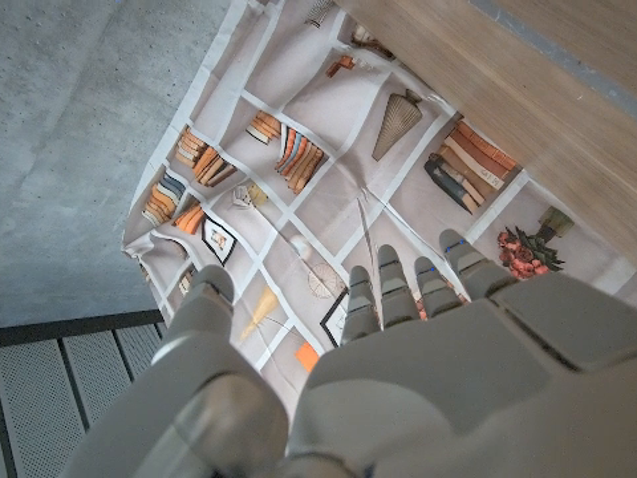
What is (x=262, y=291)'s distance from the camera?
2.284ft

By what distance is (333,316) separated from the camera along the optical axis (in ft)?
1.981

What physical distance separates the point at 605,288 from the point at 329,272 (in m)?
0.451

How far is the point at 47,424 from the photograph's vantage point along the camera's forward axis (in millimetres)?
1129

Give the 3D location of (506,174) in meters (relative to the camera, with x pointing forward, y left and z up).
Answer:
(0.464, -0.315, 0.099)

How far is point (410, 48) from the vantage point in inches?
19.20

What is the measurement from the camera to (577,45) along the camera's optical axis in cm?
20.4

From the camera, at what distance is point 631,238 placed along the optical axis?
323 millimetres

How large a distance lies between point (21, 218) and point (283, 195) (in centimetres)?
87.1

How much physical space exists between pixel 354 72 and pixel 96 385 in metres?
1.466

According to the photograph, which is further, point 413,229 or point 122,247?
point 122,247

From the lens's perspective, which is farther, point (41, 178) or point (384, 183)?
point (41, 178)

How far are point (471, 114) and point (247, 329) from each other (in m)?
0.619

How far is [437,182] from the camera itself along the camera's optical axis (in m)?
0.512

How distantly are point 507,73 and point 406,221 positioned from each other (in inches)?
10.68

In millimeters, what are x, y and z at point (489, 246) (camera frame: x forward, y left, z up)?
(463, -285, -11)

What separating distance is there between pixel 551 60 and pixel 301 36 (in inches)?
24.45

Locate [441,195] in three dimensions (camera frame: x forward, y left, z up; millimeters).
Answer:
(508, -221, 71)

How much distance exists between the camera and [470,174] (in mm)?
490

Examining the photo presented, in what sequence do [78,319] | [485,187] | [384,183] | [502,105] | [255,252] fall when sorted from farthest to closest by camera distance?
[78,319]
[255,252]
[384,183]
[485,187]
[502,105]

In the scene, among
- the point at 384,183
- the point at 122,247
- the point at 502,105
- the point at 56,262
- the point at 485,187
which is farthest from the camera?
the point at 56,262

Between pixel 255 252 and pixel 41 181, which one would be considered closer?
pixel 255 252

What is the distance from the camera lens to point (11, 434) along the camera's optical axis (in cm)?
106.0
